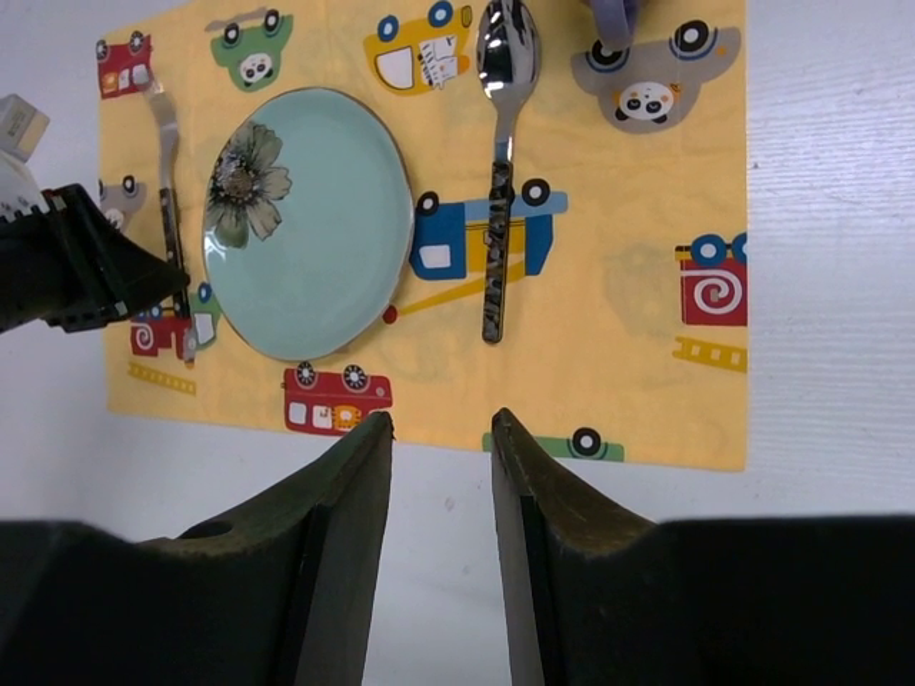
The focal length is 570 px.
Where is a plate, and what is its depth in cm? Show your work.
Pixel: (309, 200)
Edges: (308, 89), (308, 359)
Size in pixels = 359 - 89 = 270 px
Actual size ≈ 19.6 cm
Depth = focal length · actual size / size in pixels = 570 · 19.6 / 270 = 41.4 cm
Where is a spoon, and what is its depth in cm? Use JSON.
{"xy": [506, 39], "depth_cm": 33.5}
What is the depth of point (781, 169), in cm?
29.5
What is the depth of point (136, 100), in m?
0.519
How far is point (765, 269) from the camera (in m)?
0.300
